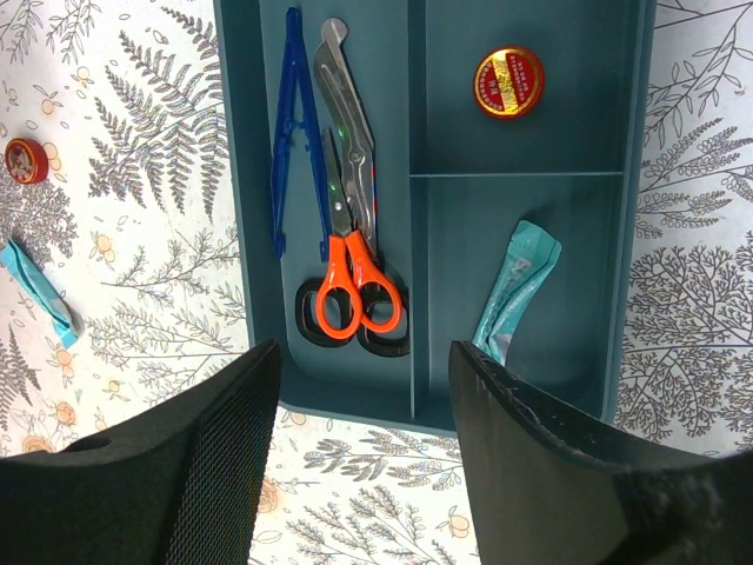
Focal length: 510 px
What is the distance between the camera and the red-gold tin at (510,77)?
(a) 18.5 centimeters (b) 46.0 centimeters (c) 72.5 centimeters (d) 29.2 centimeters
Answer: (a)
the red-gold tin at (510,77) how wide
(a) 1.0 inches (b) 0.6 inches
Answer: (a)
